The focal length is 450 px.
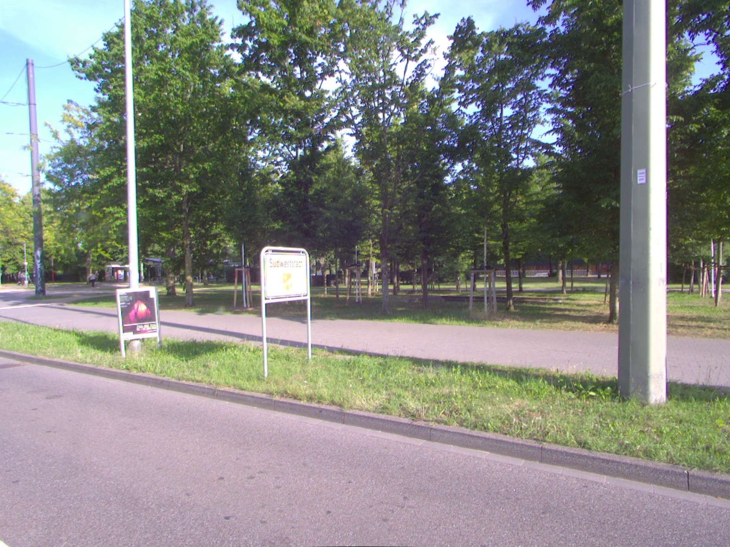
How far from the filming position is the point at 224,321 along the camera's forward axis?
40.3 feet

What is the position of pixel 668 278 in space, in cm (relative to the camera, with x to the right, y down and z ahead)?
(309, 5, 462)

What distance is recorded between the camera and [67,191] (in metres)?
23.8

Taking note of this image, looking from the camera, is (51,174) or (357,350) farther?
(51,174)

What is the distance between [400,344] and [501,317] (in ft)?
14.4

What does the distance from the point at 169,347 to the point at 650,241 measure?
766cm

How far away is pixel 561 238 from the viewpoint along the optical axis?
10596 millimetres

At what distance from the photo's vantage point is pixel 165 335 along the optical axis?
9.66 meters

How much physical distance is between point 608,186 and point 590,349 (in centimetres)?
573

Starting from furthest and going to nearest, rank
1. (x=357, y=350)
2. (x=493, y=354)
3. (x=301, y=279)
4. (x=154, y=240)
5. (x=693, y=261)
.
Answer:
1. (x=154, y=240)
2. (x=693, y=261)
3. (x=357, y=350)
4. (x=493, y=354)
5. (x=301, y=279)

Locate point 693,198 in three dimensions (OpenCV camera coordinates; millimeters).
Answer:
(6288, -1377, 8695)

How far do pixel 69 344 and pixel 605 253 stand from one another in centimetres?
1129

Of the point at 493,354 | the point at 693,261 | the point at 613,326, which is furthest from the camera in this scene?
the point at 613,326

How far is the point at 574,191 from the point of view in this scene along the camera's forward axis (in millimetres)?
10118

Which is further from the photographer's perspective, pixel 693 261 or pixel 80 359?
pixel 693 261

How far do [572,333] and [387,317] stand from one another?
492 centimetres

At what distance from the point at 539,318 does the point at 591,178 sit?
378 cm

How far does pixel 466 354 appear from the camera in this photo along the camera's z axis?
728cm

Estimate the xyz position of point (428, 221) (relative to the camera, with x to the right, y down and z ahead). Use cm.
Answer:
(227, -179, 1609)

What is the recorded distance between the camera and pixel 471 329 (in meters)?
9.76

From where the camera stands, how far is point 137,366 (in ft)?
23.0

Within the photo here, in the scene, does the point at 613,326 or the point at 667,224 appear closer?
the point at 667,224

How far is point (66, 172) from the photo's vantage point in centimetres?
2122
